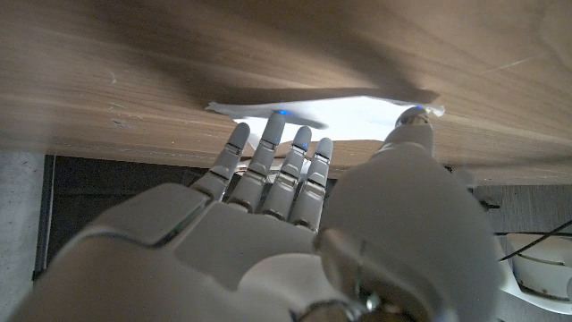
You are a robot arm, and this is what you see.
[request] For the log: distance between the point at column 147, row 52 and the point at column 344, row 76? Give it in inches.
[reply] 3.8
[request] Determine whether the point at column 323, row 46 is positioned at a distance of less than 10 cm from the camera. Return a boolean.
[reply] True
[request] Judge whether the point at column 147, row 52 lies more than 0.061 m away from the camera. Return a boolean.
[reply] True
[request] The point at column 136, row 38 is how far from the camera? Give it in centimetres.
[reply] 8.6
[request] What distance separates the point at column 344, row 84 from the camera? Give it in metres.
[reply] 0.110
